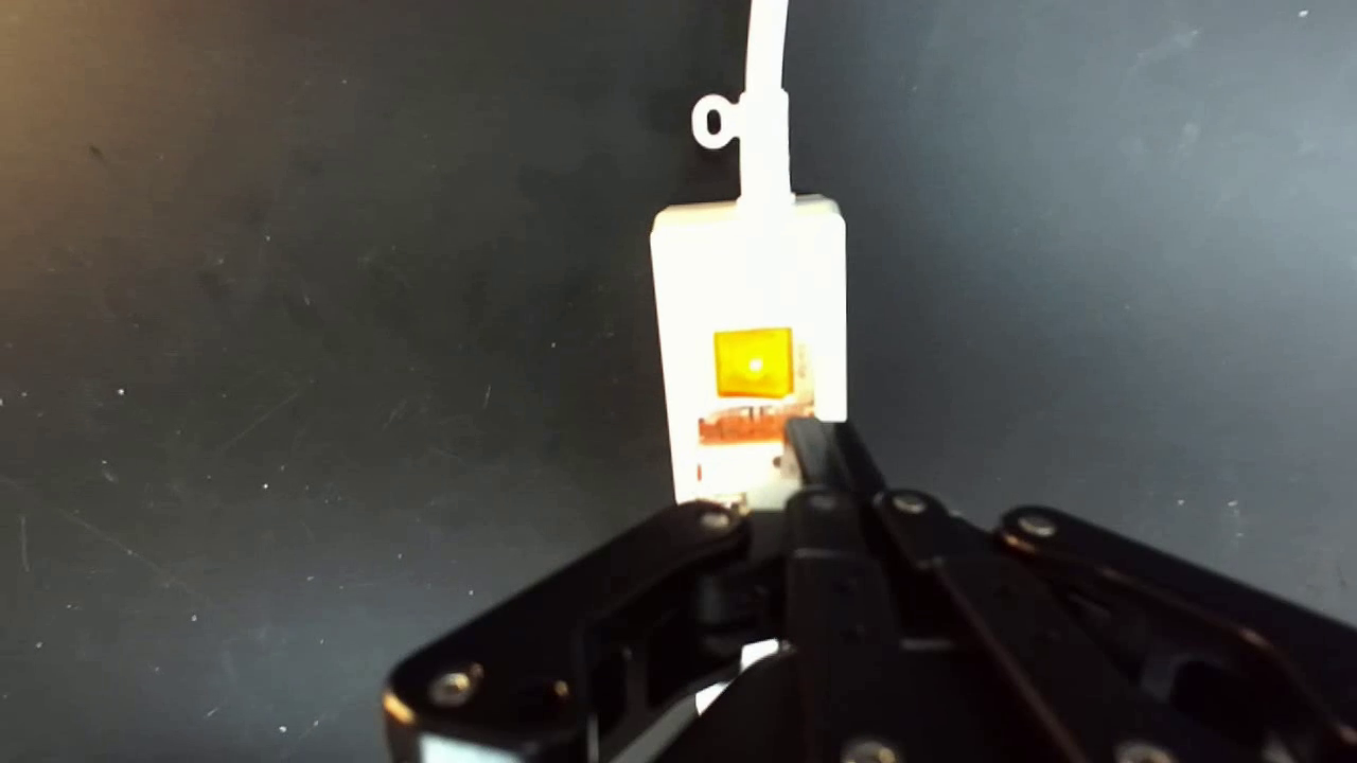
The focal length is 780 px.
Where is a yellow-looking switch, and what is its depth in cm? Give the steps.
Location: (751, 351)
Opposite edges: (715, 366), (792, 362)
Apparent size = √((792 - 715)² + (366 - 362)²) = 77 px
Actual size ≈ 2.0 cm
Depth = focal length × actual size / apparent size = 780 × 2.0 / 77 = 20.3 cm
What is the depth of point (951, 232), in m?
0.229
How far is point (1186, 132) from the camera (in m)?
0.215
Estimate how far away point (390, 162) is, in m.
0.231
